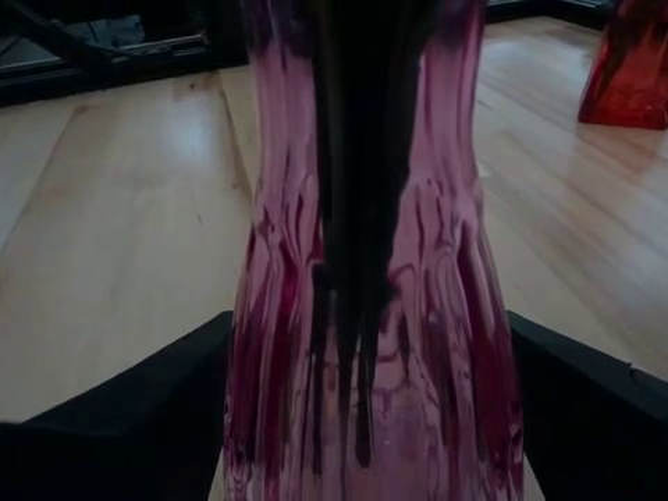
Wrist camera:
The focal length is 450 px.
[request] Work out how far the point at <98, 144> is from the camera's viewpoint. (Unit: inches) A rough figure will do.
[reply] 13 in
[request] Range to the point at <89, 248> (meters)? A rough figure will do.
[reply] 0.23 m
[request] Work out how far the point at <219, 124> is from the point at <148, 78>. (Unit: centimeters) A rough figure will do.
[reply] 16 cm
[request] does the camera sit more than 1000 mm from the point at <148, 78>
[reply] no
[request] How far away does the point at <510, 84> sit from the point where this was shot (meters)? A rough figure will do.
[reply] 0.36 m
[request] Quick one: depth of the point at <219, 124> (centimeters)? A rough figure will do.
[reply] 35 cm
